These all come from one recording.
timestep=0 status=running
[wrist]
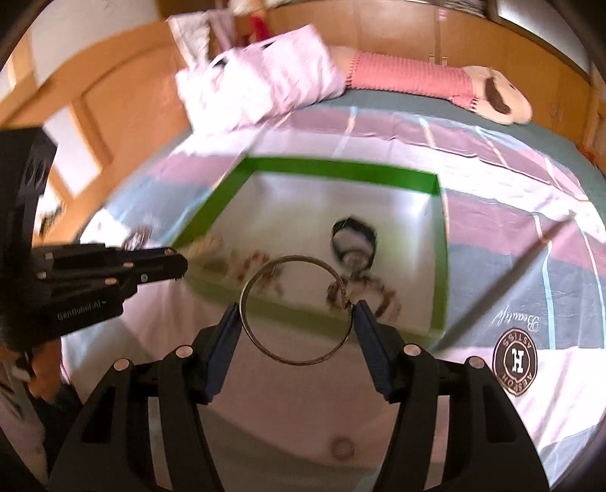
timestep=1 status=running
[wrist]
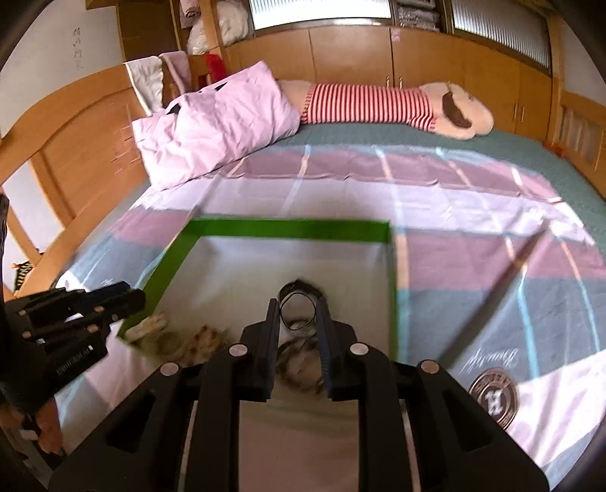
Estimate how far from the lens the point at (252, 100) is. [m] 0.641m.
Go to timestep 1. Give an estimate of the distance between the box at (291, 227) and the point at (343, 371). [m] 0.229m.
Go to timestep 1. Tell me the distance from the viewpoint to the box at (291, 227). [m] 0.289m.
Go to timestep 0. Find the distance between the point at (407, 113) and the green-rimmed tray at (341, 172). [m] 0.461m.
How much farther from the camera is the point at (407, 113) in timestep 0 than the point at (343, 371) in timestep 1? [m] 0.477m.
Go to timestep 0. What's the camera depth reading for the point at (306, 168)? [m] 0.315m.
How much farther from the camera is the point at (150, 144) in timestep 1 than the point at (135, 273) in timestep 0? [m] 0.451m.
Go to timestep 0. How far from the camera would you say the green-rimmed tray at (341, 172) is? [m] 0.300m.
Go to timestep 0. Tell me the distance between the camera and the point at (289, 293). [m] 0.256m.
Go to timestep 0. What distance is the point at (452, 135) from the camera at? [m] 0.447m.
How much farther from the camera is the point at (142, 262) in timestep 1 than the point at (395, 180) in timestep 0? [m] 0.103m.
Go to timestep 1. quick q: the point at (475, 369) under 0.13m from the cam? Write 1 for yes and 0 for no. 0
